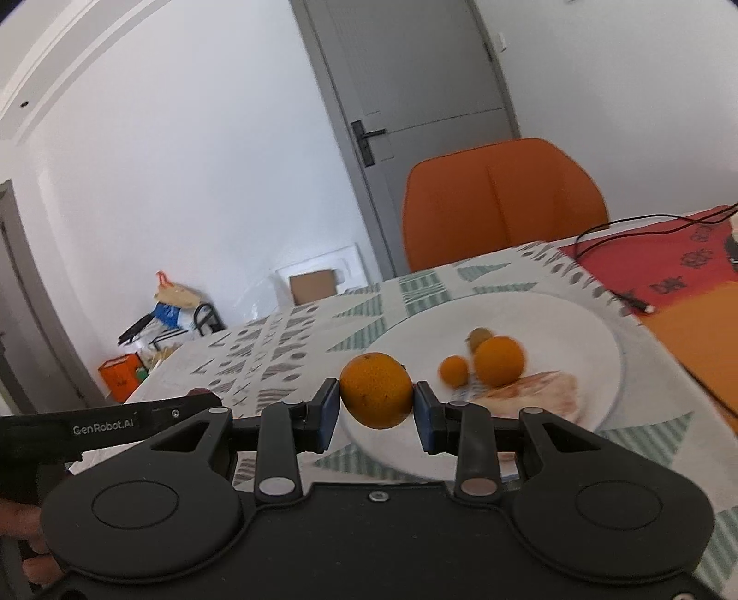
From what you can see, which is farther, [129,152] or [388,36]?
[129,152]

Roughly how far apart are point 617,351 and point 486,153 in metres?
0.680

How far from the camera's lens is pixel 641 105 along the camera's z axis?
583 mm

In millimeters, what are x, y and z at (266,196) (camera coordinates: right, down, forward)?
(-574, -555, 1632)

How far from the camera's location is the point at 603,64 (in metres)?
0.645

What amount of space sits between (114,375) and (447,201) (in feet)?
8.194

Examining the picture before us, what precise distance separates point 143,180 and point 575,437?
2.190 metres

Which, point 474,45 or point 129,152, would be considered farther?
point 129,152

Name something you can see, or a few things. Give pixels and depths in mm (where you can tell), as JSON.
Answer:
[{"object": "big orange", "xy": [376, 390], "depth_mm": 122}, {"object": "brownish fruit", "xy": [480, 336]}, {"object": "small orange fruit", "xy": [453, 370], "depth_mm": 260}, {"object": "plate", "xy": [581, 323], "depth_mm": 236}]

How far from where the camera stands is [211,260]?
69.43 inches

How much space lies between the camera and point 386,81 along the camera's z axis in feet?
4.575

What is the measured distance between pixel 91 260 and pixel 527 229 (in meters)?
2.537

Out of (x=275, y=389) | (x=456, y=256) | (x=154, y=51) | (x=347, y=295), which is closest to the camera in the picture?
(x=275, y=389)

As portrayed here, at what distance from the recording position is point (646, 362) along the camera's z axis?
0.654 ft

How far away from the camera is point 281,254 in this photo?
5.737 ft

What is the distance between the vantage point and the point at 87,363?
6.300 feet

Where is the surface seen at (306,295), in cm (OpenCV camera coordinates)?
(-37.5, -5.1, 177.1)

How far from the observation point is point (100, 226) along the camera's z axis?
1650 mm
